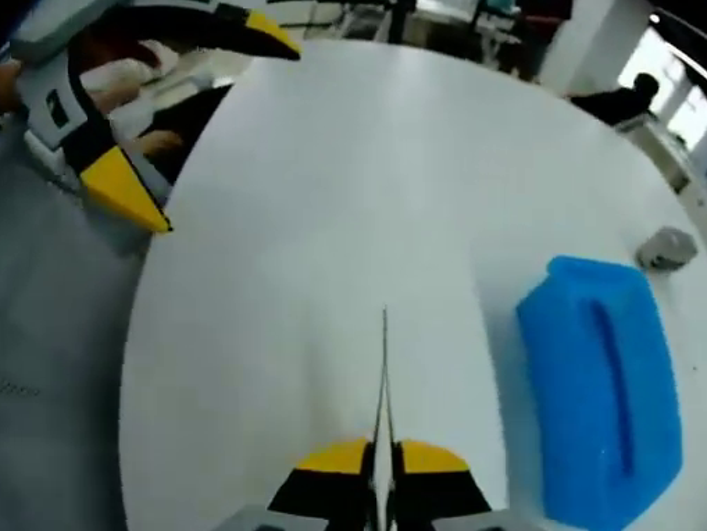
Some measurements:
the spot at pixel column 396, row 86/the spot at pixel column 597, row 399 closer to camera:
the spot at pixel column 597, row 399
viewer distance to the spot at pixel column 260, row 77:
343 mm
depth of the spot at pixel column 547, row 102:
476 mm
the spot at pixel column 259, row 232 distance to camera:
194 mm
